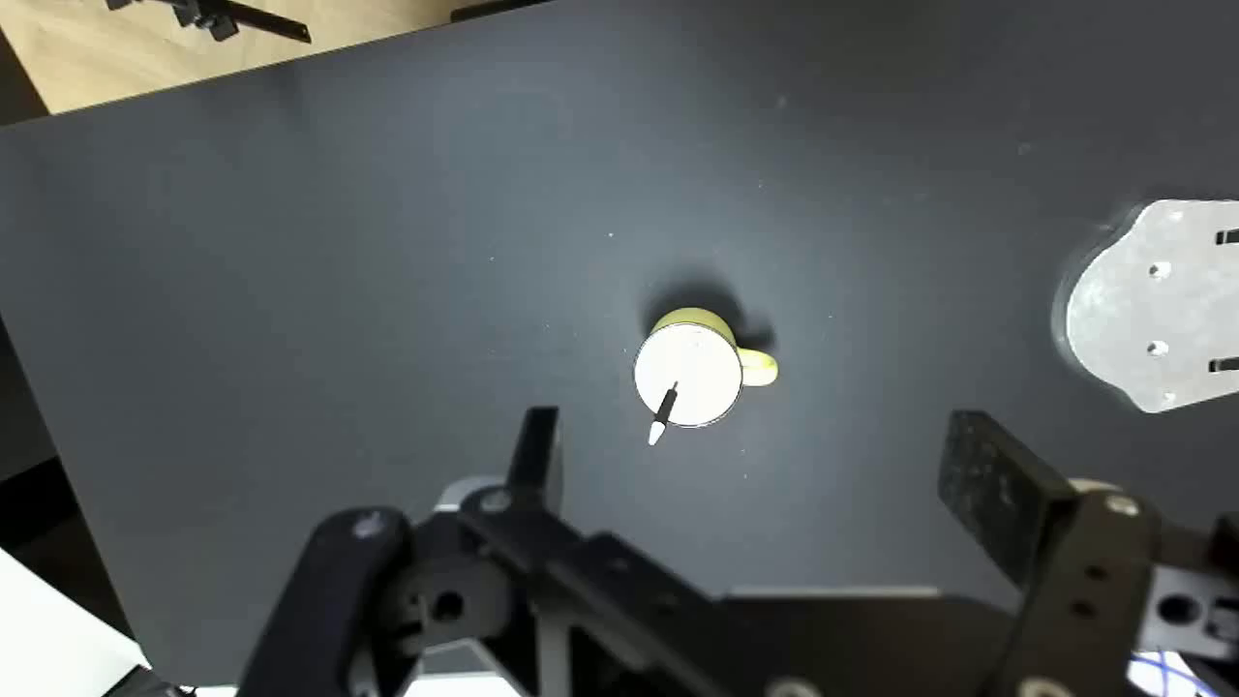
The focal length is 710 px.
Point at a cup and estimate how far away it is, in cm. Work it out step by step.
Location: (690, 364)
Opposite edges: (643, 401), (734, 337)
Size in pixels = sqrt((734 - 643)^2 + (401 - 337)^2) = 111 px
Real size: about 9.9 cm
Distance = focal length * real size / size in pixels = 710 * 9.9 / 111 = 63.3 cm
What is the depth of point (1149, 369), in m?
0.629
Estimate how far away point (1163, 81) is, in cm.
58.1
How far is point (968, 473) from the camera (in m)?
0.150
